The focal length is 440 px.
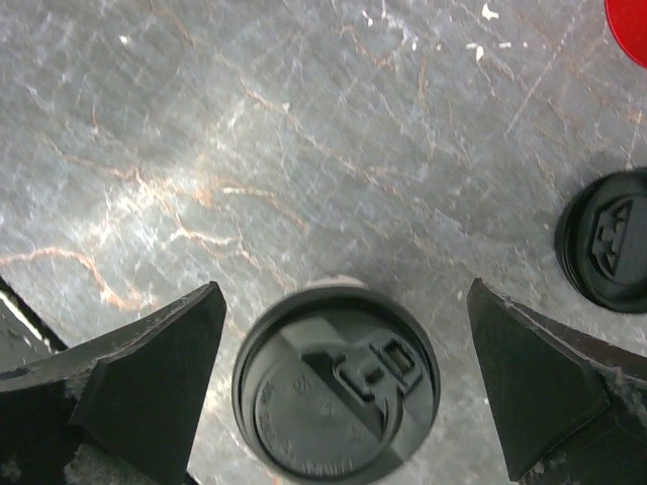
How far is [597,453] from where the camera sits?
71 millimetres

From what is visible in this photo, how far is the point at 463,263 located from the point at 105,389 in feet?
0.815

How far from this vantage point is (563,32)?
0.891 ft

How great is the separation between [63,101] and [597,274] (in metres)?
0.354

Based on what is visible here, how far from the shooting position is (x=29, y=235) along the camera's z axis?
0.290 meters

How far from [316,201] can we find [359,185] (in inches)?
1.16

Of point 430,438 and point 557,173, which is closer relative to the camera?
point 557,173

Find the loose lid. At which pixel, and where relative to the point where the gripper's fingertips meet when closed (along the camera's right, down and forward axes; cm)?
[632, 237], offset (19.2, -2.0, 11.9)

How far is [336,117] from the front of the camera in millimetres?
279

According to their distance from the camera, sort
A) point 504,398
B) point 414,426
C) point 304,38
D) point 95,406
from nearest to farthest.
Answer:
point 95,406, point 504,398, point 414,426, point 304,38

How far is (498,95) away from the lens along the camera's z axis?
0.276 m

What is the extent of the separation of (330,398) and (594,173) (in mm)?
236

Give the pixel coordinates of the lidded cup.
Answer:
[336,379]

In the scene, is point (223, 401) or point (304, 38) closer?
point (304, 38)

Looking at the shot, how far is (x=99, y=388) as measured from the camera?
79 mm

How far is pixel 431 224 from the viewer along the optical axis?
287 mm

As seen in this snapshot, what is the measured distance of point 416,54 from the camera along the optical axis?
27.4cm

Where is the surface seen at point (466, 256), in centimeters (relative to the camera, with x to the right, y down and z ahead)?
(9.7, 0.9, 28.9)

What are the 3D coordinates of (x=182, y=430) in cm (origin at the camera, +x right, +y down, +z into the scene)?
(-3.7, 4.9, 11.6)
